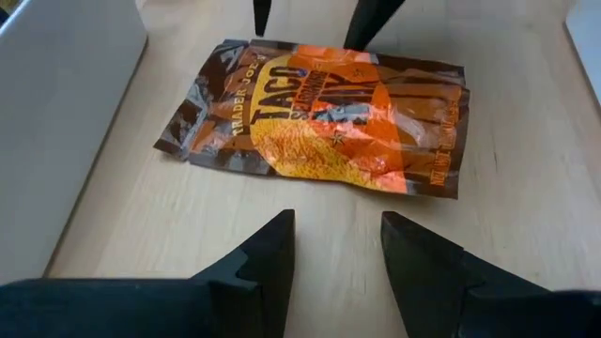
Measured from the camera, the spot at <563, 140> is 13 centimetres away.
The depth at the spot at <464, 241> is 11 centimetres.
Between the spot at <141, 148> and the spot at <453, 186>, the one lying at greater depth is the spot at <141, 148>.
Along the camera's viewing axis, the spot at <222, 155> is 13 centimetres out.
